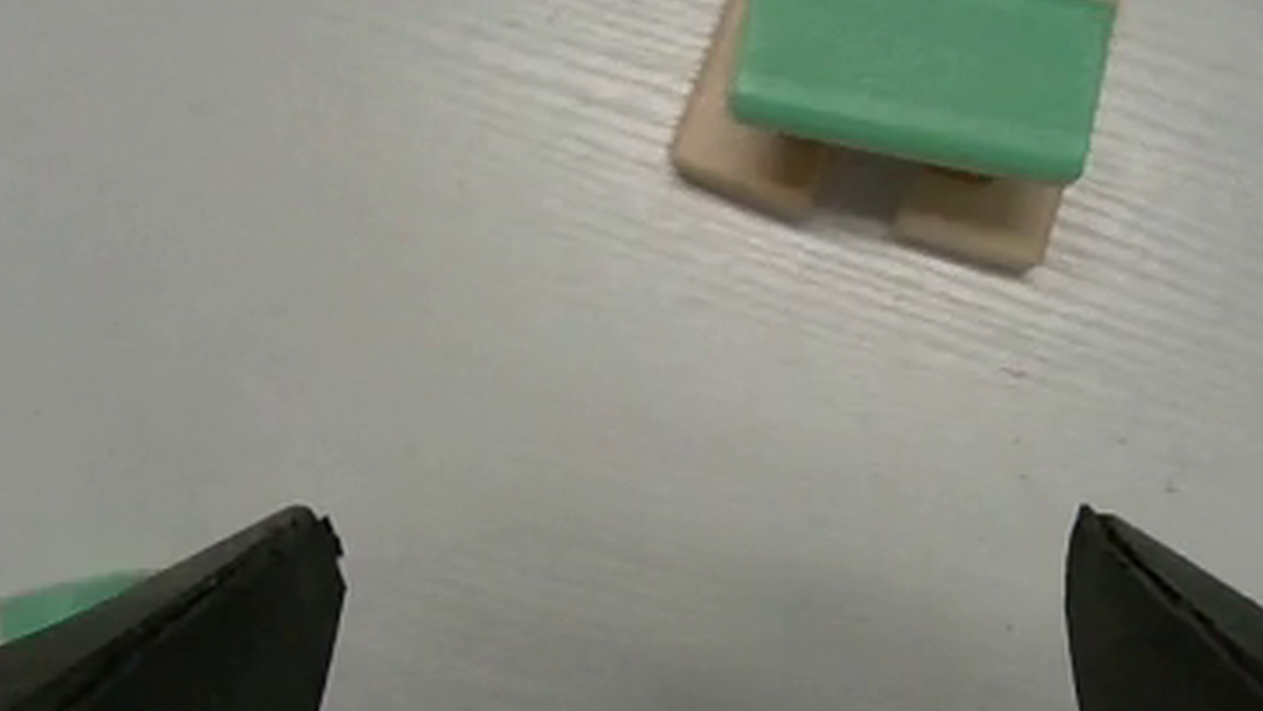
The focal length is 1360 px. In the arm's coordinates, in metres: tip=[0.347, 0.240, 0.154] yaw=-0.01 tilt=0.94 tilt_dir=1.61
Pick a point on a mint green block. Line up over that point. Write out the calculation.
Mint green block: pixel (959, 71)
Spot straight below the gripper: (768, 507)
Offset right in the picture ≈ 0.034 m
Offset up in the picture ≈ 0.074 m
Picture right, in the arm's axes = (cos(yaw), sin(yaw)) = (cos(-0.01), sin(-0.01)) = (1.000, -0.010)
Picture up, in the arm's axes = (-sin(yaw), cos(yaw)) = (0.010, 1.000)
Move = offset right × picture right + offset up × picture up = 0.034 × (1.000, -0.010) + 0.074 × (0.010, 1.000) = (0.035, 0.074) m
Goal = tip + move = (0.347, 0.240) + (0.035, 0.074) = (0.382, 0.314) m
Distance to move = √(0.035² + 0.074²) = 0.082 m
Lined up before moving (within 0.02 m)? 0.082 ≥ 0.02, so no
